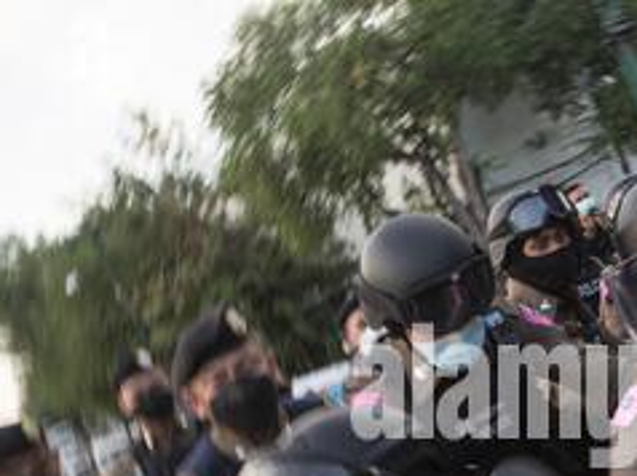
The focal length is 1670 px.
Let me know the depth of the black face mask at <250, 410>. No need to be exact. about 3.6 meters
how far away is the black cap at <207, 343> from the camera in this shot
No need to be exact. about 3.9 meters
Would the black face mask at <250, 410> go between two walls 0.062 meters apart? no
